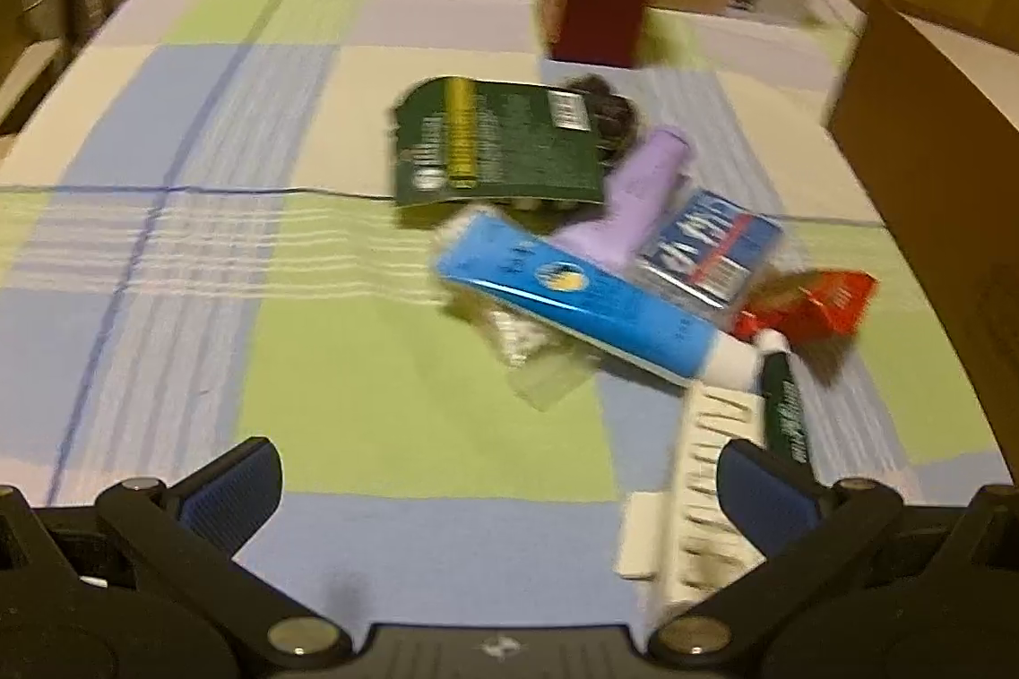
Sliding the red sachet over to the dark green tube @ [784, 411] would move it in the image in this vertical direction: down.
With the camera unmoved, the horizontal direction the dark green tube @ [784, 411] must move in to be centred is left.
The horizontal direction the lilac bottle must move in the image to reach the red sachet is right.
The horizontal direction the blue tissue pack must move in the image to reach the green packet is left.
